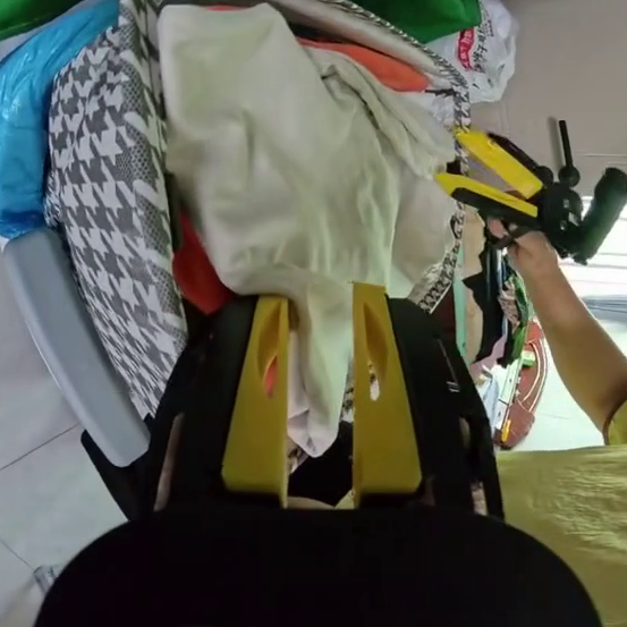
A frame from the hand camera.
[request] need distance the point at 549,76 to the point at 474,34
[inches] Digits only.
[reply] 19
[request] What depth would a depth sensor at the camera report for the point at 549,76 (inches)? Digits only.
[reply] 26
[request] For this image, determine the depth of the point at 400,441. [inches] Digits only.
[reply] 3
[request] What's the depth of the point at 106,370 in this frame (inches)? Digits only.
[reply] 14
[request] What depth does the camera see the point at 474,34 at (inches)? Digits only.
[reply] 17
